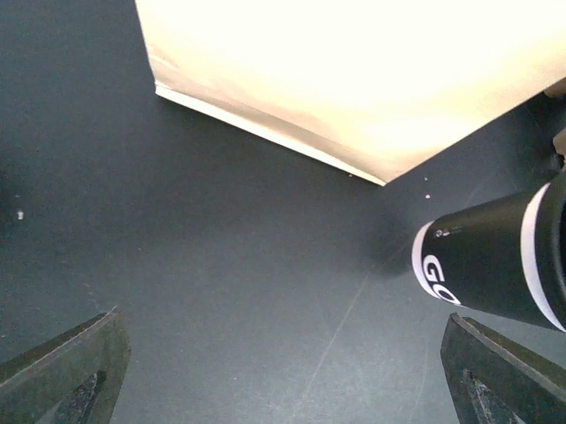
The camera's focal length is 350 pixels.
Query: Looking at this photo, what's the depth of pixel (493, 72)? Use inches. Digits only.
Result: 6.4
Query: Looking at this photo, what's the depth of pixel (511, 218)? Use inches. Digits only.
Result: 6.8
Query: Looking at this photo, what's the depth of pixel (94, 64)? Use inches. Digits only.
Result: 10.9
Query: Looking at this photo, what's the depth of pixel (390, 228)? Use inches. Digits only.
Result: 12.2
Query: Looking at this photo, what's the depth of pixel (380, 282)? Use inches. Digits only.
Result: 11.7
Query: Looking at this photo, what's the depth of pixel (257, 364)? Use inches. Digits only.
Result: 10.2
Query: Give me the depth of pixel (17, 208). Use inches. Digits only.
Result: 9.5
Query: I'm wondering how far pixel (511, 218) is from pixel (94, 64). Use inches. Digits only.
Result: 12.3
